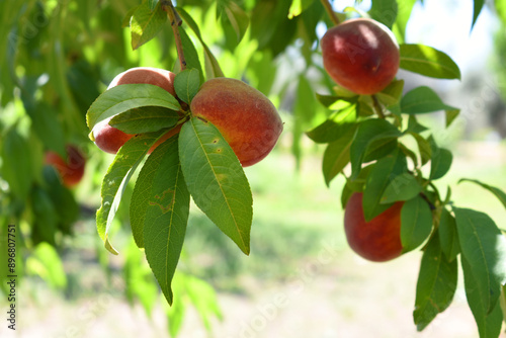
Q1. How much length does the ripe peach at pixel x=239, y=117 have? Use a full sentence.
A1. Lengthwise, the ripe peach at pixel x=239, y=117 comes in at around 6.4 centimeters.

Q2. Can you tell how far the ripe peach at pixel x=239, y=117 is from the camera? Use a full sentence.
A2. The ripe peach at pixel x=239, y=117 lies at roughly 53.1 centimeters from the camera.

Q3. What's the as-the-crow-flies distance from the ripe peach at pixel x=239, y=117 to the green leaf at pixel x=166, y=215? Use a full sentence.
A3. The direct distance between the ripe peach at pixel x=239, y=117 and the green leaf at pixel x=166, y=215 works out to 8.2 centimeters.

